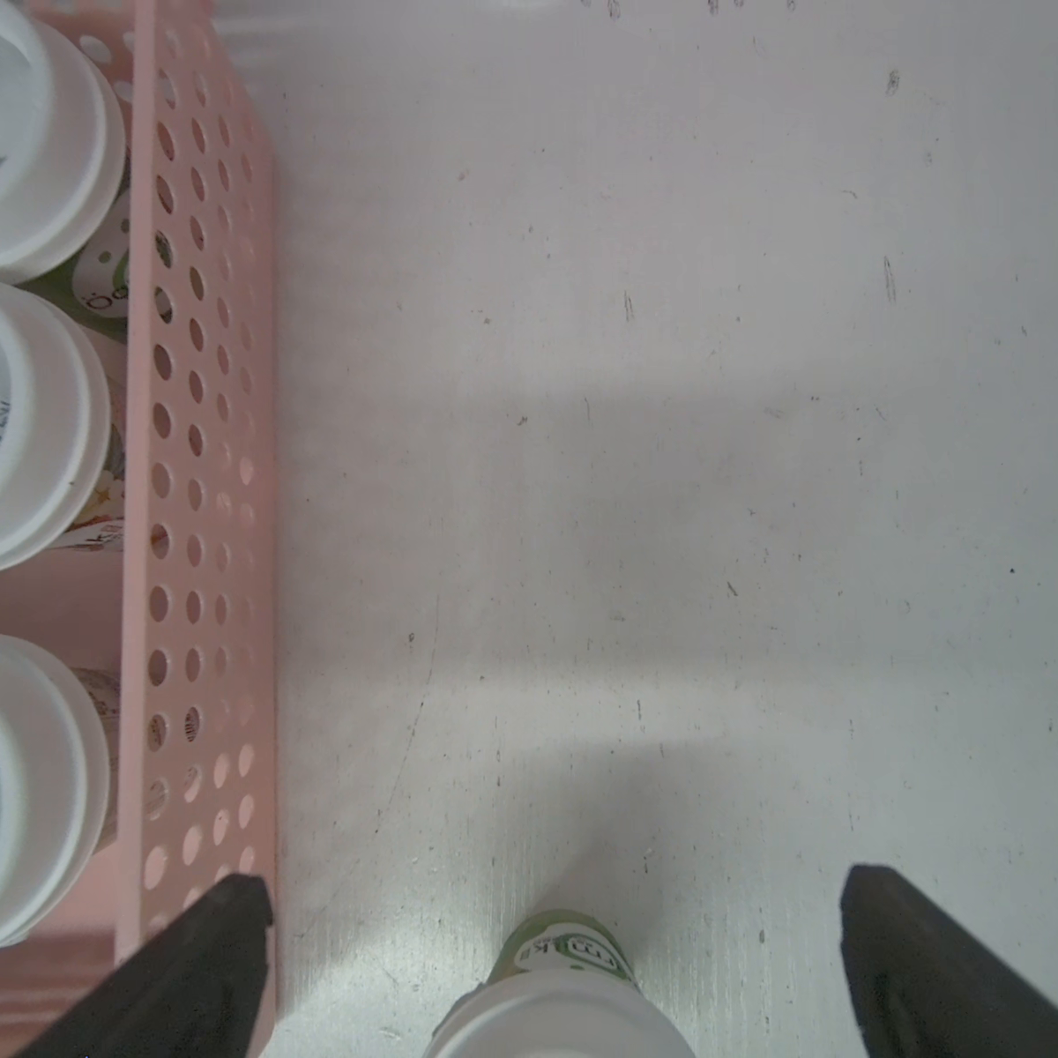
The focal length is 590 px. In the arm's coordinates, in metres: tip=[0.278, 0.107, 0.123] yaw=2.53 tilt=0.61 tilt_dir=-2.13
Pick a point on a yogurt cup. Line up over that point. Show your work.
Yogurt cup: at (559, 1004)
Spot straight below the gripper: (540, 759)
Offset right in the picture ≈ 0.003 m
Offset up in the picture ≈ -0.036 m
Picture right, in the arm's axes = (cos(yaw), sin(yaw)) = (cos(2.53), sin(2.53)) = (-0.819, 0.574)
Picture up, in the arm's axes = (-sin(yaw), cos(yaw)) = (-0.574, -0.819)
Move = offset right × picture right + offset up × picture up = 0.003 × (-0.819, 0.574) + (-0.036) × (-0.574, -0.819) = (0.018, 0.031) m
Goal = tip + move = (0.278, 0.107) + (0.018, 0.031) = (0.296, 0.138) m
Length of the move = √(0.018² + 0.031²) = 0.036 m
Lined up before the move (within 0.02 m)? 0.036 ≥ 0.02, so no
